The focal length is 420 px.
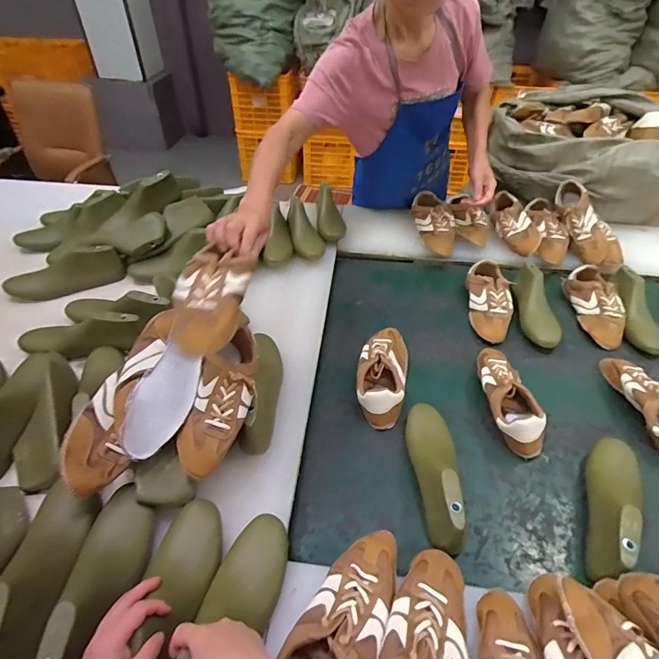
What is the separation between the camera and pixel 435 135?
1144 mm

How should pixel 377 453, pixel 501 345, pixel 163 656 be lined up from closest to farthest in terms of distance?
pixel 163 656 → pixel 377 453 → pixel 501 345

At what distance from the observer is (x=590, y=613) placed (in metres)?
0.472

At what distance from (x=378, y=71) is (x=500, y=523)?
3.069ft

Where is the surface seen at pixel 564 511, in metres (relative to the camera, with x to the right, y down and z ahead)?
(0.393, 0.304, 0.701)

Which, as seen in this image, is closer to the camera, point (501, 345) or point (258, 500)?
point (258, 500)

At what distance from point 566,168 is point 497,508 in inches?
40.01

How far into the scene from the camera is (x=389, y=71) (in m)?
0.935

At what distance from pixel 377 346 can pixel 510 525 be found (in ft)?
1.315

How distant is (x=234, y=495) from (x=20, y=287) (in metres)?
0.720

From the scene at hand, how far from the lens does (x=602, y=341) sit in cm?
97.5

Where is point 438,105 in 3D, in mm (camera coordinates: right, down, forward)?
(272, -561, 1049)

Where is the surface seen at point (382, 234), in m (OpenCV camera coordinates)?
(0.161, -0.291, 1.280)

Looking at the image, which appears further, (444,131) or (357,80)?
(444,131)

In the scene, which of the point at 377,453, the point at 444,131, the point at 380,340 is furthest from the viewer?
the point at 444,131

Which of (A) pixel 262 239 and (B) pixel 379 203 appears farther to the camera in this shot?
(B) pixel 379 203

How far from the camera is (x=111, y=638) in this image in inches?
17.12

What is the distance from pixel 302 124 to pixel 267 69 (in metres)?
1.981

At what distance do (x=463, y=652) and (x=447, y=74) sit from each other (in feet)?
3.626

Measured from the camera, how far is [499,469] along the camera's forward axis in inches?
29.65

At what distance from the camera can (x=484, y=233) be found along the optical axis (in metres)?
1.178

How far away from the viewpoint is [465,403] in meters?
0.863

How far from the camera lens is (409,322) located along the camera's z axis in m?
1.036
